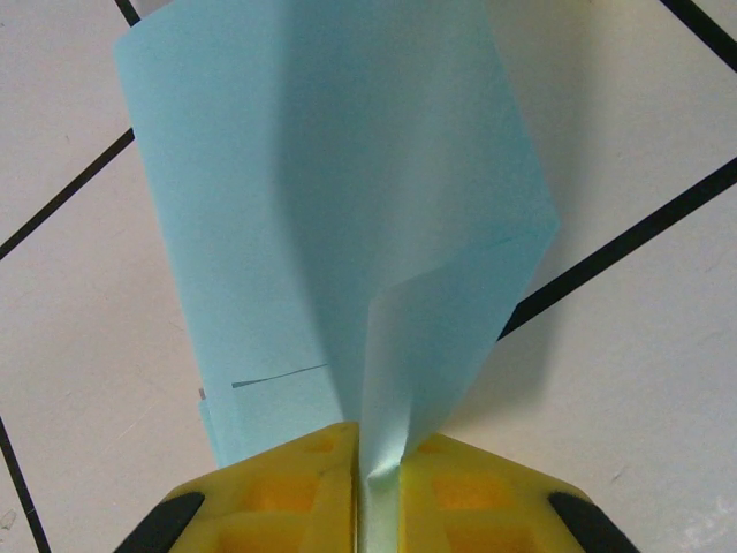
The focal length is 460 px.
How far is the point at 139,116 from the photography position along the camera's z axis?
128 mm

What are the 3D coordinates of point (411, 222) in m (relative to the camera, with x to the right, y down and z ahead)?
(0.010, -0.012, 0.099)

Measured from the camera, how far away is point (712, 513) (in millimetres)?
81

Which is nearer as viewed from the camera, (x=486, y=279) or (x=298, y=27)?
(x=486, y=279)

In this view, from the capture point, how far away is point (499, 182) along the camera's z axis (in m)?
0.095

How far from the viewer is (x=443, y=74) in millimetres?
101

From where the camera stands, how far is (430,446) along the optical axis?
80 mm

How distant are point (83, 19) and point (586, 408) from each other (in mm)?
174

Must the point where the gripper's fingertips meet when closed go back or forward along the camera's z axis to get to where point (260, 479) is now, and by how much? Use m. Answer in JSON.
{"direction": "back", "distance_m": 0.023}

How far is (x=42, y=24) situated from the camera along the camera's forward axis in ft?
0.469

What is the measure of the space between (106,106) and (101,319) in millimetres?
62

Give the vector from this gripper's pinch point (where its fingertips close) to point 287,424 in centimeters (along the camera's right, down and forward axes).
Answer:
(-1.9, -0.2, 0.8)

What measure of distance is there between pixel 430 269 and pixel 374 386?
2.7 centimetres

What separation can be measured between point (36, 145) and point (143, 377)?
3.22 inches

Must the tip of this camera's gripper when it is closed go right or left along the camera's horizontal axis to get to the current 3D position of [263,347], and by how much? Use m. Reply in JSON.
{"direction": "left", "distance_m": 0.026}

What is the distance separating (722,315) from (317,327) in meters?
0.079

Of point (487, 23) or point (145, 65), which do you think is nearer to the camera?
point (487, 23)

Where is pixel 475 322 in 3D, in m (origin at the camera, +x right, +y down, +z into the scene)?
(0.022, 0.009, 0.094)

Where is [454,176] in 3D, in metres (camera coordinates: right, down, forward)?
(0.019, -0.022, 0.098)

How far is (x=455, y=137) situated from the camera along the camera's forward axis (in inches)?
3.87

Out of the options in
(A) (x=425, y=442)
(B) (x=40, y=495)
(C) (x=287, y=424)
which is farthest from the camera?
(B) (x=40, y=495)

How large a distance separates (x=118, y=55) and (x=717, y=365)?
16.7cm

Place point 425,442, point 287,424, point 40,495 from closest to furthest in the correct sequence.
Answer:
point 425,442, point 287,424, point 40,495

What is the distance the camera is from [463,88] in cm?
9.9

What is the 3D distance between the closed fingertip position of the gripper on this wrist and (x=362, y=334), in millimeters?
23

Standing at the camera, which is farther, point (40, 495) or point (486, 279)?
point (40, 495)

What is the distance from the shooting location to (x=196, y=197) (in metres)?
0.119
